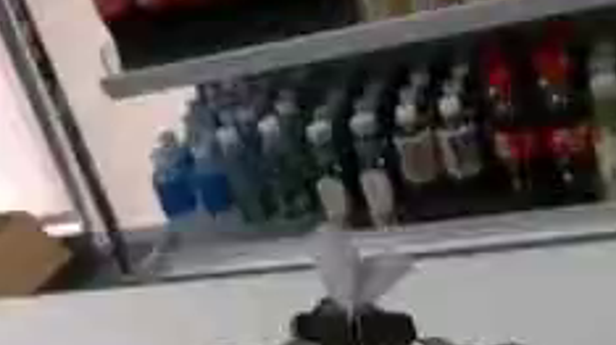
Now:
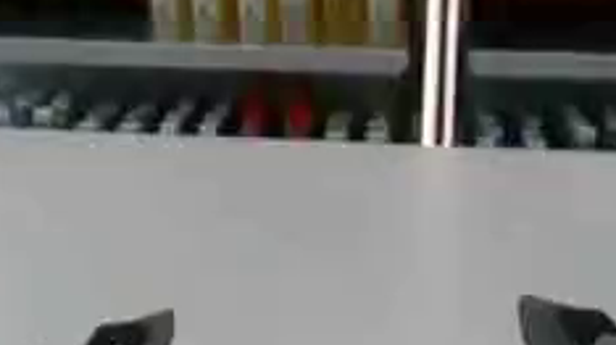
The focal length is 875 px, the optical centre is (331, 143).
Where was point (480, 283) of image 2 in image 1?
out of view
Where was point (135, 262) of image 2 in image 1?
out of view
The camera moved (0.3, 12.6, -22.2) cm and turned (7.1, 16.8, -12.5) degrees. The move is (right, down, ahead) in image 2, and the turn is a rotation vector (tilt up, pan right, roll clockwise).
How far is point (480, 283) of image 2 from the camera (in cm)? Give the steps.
In image 1: out of view, so can't triangulate
Depth by eye: about 46.3 cm
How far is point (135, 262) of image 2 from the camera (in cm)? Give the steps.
In image 1: out of view, so can't triangulate
Depth by eye: about 48.2 cm
